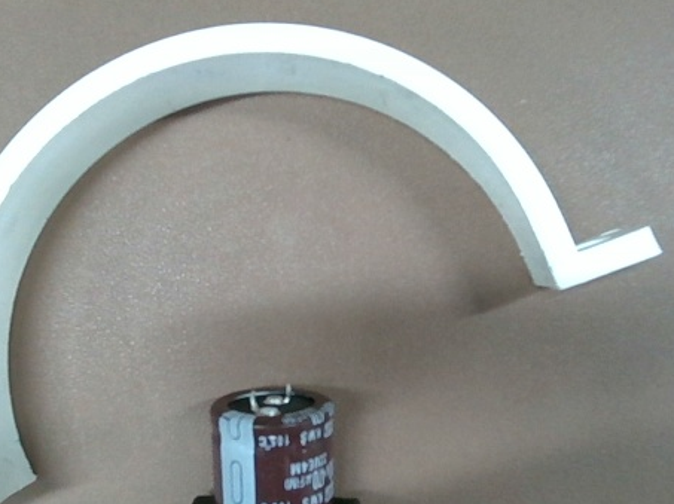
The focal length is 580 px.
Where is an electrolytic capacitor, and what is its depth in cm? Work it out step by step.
Position in the image: (275, 500)
Opposite edges: (214, 495), (334, 495)
Size in the image = 334 - 214 = 120 px
Real size ≈ 2.8 cm
Distance = focal length × real size / size in the image = 580 × 2.8 / 120 = 13.5 cm
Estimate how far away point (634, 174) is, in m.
0.158
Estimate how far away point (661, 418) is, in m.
0.160
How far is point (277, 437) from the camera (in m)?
0.125
